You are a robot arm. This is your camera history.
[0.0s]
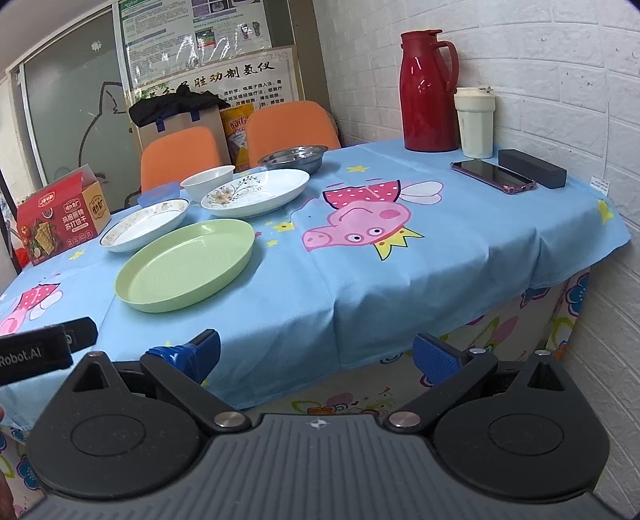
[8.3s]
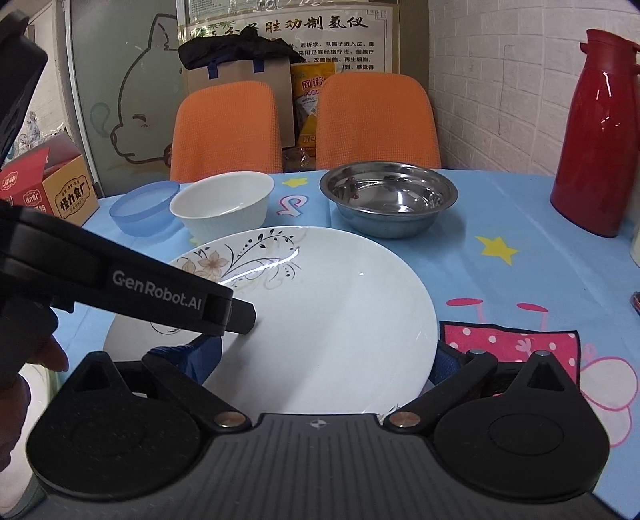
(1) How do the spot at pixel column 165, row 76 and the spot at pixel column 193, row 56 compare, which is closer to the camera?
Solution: The spot at pixel column 193, row 56.
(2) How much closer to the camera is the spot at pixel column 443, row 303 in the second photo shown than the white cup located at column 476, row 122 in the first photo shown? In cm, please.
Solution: 27.3 centimetres.
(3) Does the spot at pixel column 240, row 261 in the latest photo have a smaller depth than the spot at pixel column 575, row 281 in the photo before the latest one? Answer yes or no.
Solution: Yes.
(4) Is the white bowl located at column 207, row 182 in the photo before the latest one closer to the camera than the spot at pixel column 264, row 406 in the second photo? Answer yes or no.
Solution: No.
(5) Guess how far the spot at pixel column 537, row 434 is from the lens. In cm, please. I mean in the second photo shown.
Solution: 4.1 centimetres.
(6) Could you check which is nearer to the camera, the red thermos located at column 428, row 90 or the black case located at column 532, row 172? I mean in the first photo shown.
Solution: The black case.
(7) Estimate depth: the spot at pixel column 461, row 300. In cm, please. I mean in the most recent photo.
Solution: 21.7 centimetres.
